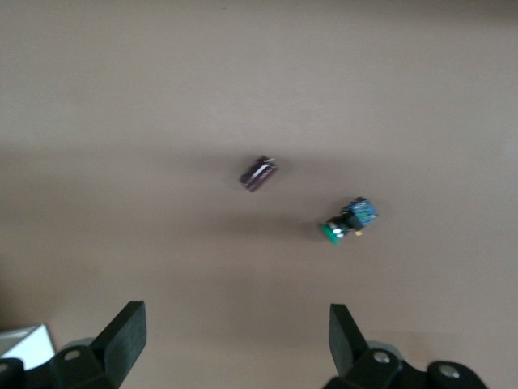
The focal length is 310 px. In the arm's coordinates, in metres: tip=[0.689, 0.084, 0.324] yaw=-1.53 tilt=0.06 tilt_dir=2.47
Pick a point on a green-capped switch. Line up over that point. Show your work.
Green-capped switch: pixel (347, 223)
Spot straight below the gripper: (260, 200)
Gap right in the picture: about 0.131 m
Gap up in the picture: about -0.031 m
Picture right, in the arm's axes = (cos(yaw), sin(yaw)) = (cos(-1.53), sin(-1.53)) = (0.041, -0.999)
Picture up, in the arm's axes = (-sin(yaw), cos(yaw)) = (0.999, 0.041)
Move = gap right * picture right + gap up * picture up = 0.131 * (0.041, -0.999) + (-0.031) * (0.999, 0.041) = (-0.026, -0.132) m
New position = tip + move = (0.689, 0.084) + (-0.026, -0.132) = (0.663, -0.048) m
Length of the move = sqrt((-0.026)^2 + (-0.132)^2) = 0.135 m
Lined up to begin with (within 0.02 m)? 0.135 >= 0.02, so no
